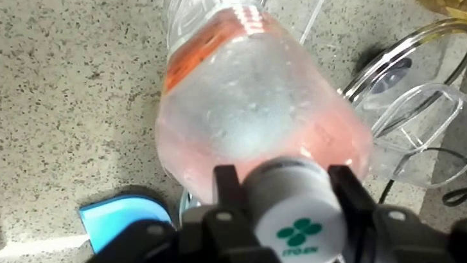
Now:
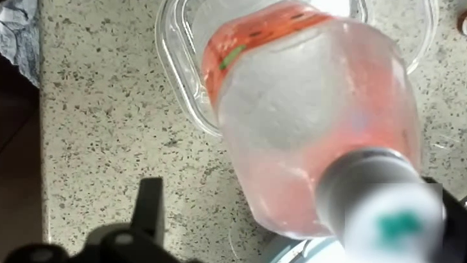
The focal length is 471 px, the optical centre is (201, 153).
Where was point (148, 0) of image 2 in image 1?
out of view
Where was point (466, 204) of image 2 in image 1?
[346, 96]
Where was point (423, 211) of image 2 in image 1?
moved
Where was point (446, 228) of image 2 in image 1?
on the gripper
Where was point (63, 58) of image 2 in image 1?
out of view
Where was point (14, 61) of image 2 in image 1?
out of view
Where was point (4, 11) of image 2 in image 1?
out of view
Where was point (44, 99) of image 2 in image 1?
out of view
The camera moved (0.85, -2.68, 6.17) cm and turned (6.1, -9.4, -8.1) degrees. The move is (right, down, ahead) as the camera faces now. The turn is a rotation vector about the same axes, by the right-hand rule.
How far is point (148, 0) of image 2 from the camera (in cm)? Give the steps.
Same point in image 1: out of view, so can't triangulate
Depth: about 39.9 cm
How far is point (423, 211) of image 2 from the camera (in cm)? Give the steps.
Same point in image 1: it moved, so can't triangulate
Depth: about 13.7 cm
